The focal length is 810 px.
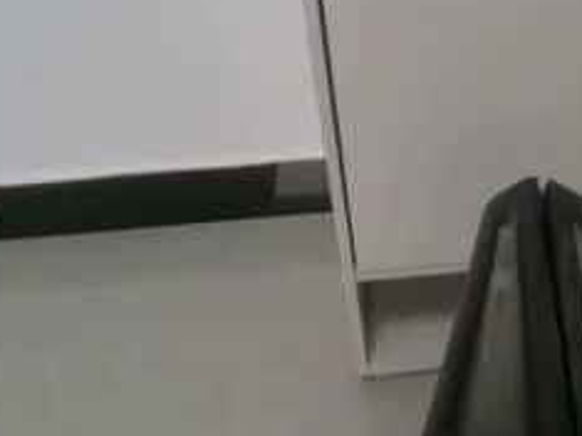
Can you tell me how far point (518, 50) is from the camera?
0.61m

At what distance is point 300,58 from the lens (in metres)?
0.97

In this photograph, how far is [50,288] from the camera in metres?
1.07

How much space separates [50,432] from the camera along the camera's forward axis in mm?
921

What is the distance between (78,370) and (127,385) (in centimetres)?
6.6

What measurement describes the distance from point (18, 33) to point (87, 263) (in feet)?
0.94

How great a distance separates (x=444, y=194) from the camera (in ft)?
2.30

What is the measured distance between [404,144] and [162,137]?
0.47 m

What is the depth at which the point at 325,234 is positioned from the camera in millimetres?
1053

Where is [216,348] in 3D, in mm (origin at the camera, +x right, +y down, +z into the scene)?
(-80, 149, 964)

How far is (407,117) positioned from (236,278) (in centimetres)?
44.6

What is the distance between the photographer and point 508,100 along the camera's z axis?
640 millimetres

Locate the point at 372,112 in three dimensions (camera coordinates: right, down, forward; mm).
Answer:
(66, -83, 642)

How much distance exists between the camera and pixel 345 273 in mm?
755

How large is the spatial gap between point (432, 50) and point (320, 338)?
0.43 meters

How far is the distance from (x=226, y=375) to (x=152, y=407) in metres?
0.08

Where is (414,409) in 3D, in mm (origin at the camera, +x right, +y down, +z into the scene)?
(131, 203, 842)

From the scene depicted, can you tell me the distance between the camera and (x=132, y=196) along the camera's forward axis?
109.9cm
